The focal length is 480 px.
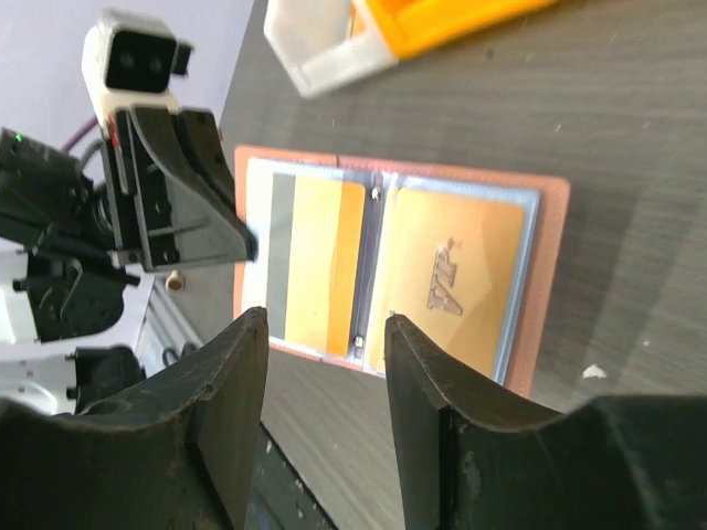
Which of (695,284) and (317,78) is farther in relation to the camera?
(317,78)

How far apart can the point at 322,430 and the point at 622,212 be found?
10.42 inches

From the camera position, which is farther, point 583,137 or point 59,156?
point 59,156

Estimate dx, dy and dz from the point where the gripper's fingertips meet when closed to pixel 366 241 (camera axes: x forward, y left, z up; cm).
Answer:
(7.5, -1.5, 2.8)

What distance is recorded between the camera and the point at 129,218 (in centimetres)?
28.7

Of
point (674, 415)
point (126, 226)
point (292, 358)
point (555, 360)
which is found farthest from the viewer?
point (292, 358)

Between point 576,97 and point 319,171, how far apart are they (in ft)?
0.484

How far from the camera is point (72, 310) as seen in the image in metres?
0.359

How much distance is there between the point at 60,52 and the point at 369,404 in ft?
1.938

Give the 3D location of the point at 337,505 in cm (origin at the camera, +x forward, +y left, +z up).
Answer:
(35.1, 1.2, -17.8)

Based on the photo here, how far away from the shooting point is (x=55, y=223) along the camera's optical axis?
1.059ft

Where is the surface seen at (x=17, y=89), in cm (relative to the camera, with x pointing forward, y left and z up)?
(57.8, 42.2, 22.0)

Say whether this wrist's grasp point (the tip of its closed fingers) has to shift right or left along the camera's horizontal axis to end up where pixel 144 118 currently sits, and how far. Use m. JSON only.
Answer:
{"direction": "left", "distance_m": 0.113}

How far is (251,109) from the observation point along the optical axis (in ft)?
1.921

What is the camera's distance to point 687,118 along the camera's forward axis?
0.217 metres

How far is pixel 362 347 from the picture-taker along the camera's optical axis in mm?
234

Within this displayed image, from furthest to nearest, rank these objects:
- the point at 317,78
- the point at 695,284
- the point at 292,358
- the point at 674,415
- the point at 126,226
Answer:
1. the point at 292,358
2. the point at 317,78
3. the point at 126,226
4. the point at 695,284
5. the point at 674,415

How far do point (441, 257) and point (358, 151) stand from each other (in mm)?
213

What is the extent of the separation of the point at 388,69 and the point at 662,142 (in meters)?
0.225

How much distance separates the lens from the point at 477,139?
30.6 centimetres

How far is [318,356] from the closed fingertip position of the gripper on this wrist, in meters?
0.098

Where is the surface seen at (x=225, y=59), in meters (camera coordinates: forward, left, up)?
(0.678, 0.184, 0.296)

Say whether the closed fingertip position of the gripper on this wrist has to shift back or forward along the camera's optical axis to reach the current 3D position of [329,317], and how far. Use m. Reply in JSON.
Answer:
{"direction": "forward", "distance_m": 0.087}

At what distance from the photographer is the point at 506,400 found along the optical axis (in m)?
0.079

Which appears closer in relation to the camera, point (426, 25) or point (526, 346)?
point (526, 346)

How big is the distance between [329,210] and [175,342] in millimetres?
509

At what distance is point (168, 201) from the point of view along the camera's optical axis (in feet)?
0.929
